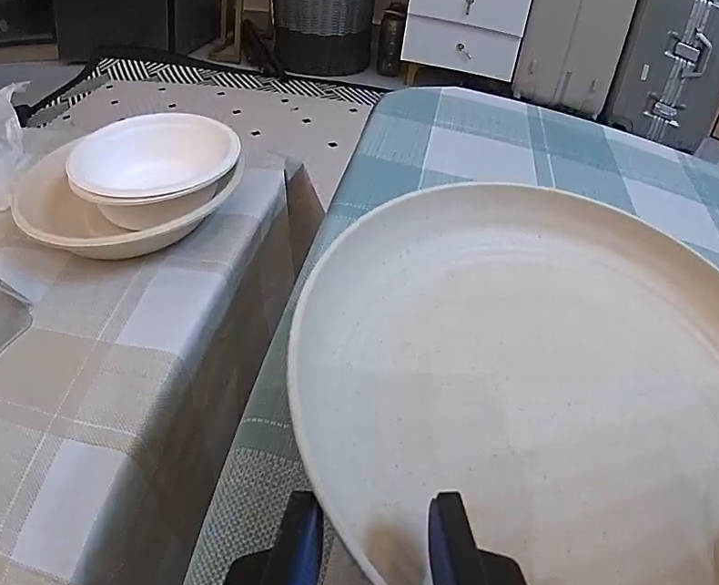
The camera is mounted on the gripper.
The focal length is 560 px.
<question>Which one's nearer, the white bowl @ column 154, row 158 or the large cream plate @ column 554, row 395?</question>
<answer>The large cream plate.</answer>
<question>I want the depth gap: how far behind the beige checked table @ column 26, row 431 is the cream bowl @ column 121, row 217?</question>
<answer>12.0 centimetres.</answer>
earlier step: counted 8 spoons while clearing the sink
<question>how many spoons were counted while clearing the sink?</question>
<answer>8 spoons were counted while clearing the sink.</answer>
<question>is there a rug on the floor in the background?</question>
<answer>yes, there's a light rug with small dark marks and a patterned border.</answer>
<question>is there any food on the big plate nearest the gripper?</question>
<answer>no, it's empty.</answer>
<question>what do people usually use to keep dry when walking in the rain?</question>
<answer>an umbrella or a raincoat</answer>
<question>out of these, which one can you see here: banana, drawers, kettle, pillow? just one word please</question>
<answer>drawers</answer>
